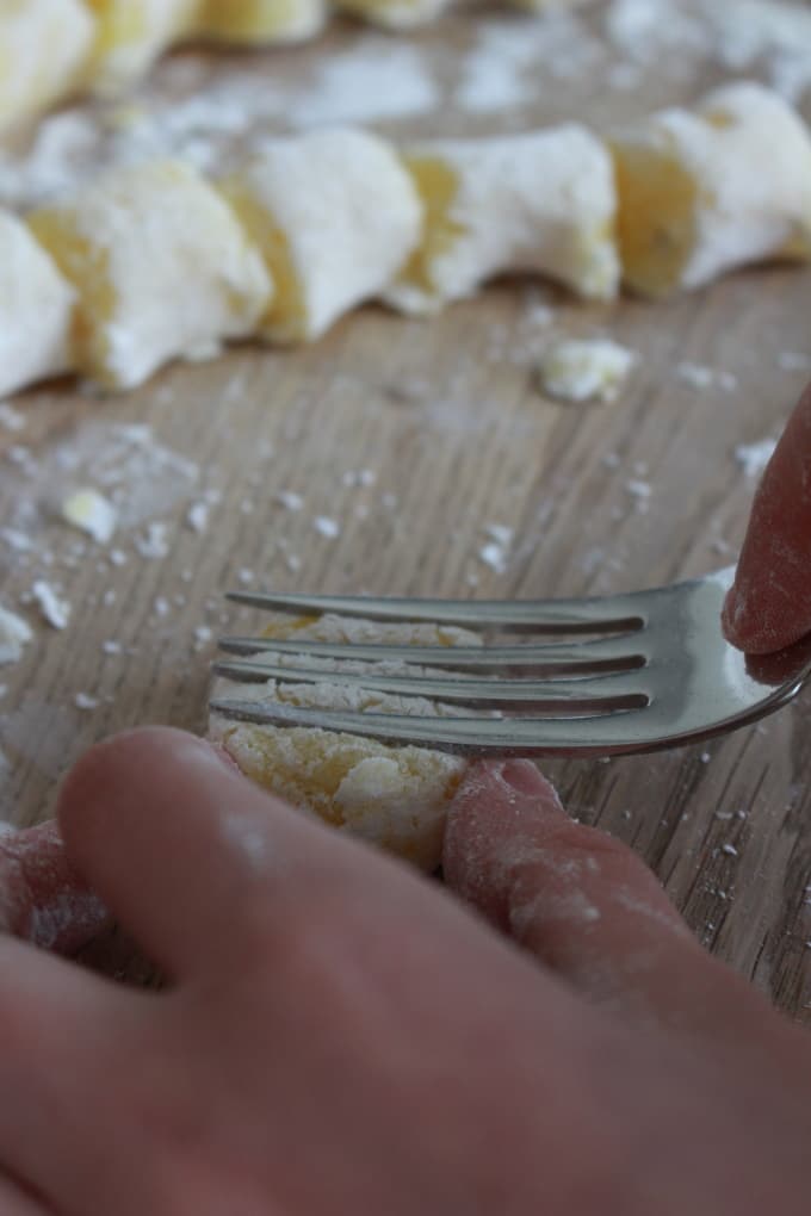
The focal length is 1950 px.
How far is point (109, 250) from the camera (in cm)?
23.4
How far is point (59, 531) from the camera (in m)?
0.222
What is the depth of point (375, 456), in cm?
23.4
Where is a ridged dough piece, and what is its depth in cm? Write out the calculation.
Pixel: (353, 762)
Endpoints: (262, 655), (440, 858)
Apparent size = √((440 - 262)² + (858 - 655)²) = 270 px
Actual size ≈ 2.5 cm
Distance from the camera = focal length · actual size / apparent size = 1950 · 2.5 / 270 = 18.1 cm
